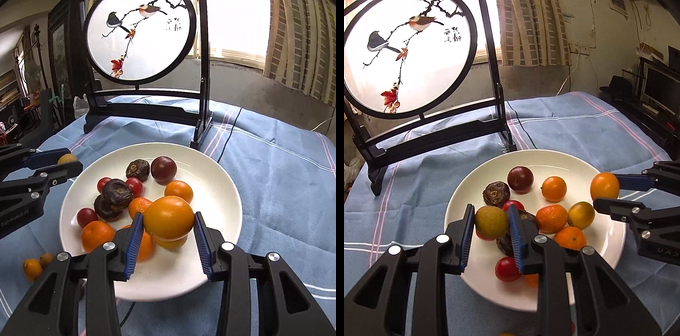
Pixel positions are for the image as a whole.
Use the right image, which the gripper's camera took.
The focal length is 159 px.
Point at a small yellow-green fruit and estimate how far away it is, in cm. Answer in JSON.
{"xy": [492, 224], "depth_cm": 10.4}
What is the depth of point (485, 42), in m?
0.23
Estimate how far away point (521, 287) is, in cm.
14.6
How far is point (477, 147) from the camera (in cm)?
37.8
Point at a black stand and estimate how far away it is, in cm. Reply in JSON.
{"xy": [431, 134], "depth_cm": 33.8}
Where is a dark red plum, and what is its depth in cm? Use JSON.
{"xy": [519, 180], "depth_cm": 23.5}
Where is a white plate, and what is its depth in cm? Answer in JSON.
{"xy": [547, 158], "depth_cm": 27.5}
